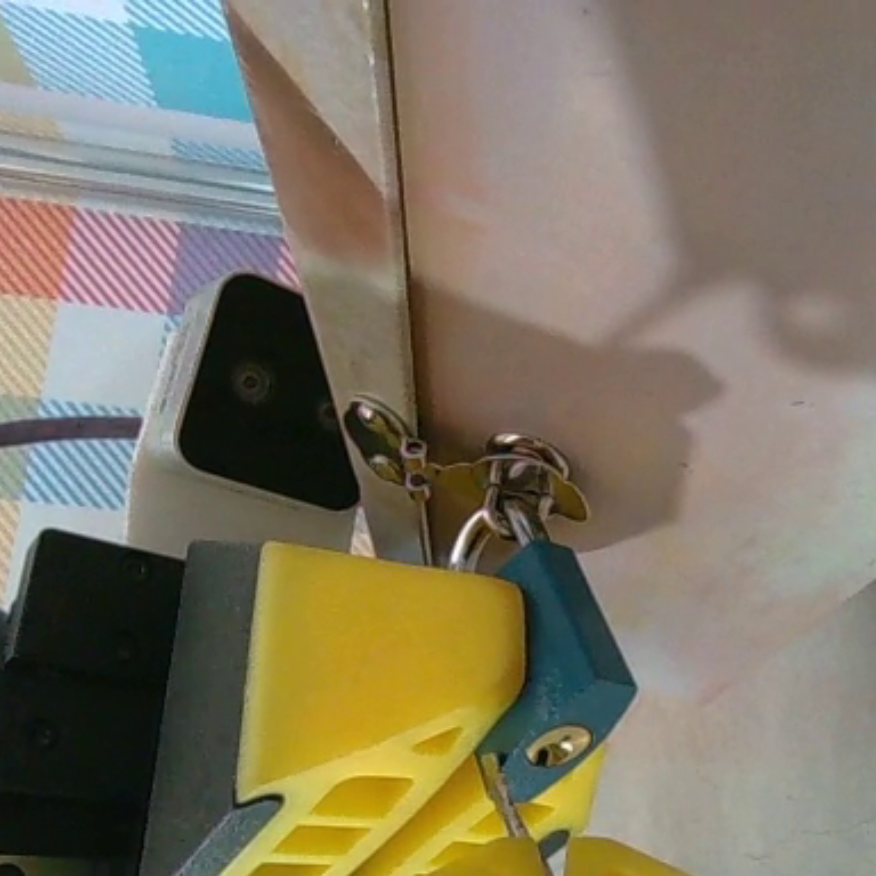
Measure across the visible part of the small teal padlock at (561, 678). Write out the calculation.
Real span ≈ 3.0 cm
Opposite edges: (549, 787), (575, 558)
Span in the image = √((575 - 549)² + (787 - 558)²) = 230 px
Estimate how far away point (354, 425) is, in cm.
12.5
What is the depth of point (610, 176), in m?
0.074
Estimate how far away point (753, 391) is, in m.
0.097
